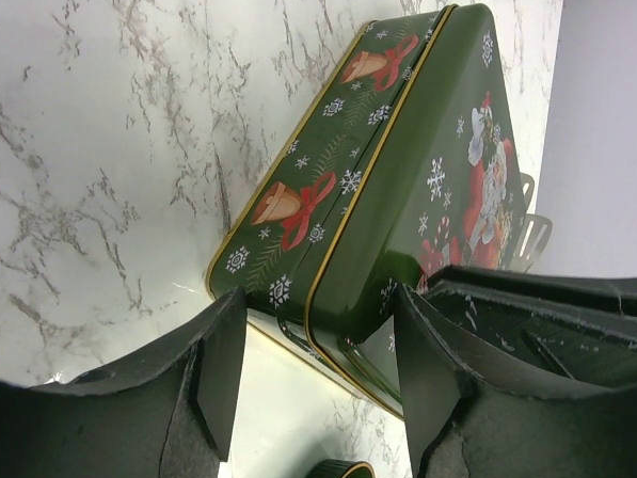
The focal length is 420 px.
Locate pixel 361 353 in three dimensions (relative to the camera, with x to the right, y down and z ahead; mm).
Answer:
(14, 37, 135)

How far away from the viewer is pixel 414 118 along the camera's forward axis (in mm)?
157

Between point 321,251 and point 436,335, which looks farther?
point 321,251

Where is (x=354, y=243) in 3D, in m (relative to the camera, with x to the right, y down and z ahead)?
(0.012, 0.002, 0.137)

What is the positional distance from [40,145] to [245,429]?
0.149 metres

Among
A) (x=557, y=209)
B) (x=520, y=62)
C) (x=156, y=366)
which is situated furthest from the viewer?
(x=557, y=209)

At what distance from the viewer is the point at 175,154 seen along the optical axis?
14.9cm

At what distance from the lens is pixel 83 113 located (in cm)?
12.4

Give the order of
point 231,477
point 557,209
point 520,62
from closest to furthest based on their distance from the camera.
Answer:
1. point 231,477
2. point 520,62
3. point 557,209

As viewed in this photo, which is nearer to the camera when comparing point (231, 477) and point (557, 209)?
point (231, 477)

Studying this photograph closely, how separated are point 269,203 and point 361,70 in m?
0.077

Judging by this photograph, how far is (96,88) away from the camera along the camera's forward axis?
126 millimetres

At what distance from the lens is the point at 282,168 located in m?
0.177

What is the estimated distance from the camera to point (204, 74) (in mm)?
152

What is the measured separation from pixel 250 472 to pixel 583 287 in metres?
0.172

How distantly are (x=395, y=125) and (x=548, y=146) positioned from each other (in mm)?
515

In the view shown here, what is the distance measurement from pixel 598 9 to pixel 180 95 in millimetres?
592

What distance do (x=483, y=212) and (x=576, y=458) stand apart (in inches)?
7.18

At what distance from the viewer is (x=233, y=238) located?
16.6cm

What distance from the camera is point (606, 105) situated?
52.8 cm

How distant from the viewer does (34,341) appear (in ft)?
0.405

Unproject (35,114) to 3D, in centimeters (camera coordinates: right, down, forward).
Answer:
(-7.8, -3.4, 11.5)

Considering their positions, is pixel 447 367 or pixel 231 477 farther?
pixel 231 477
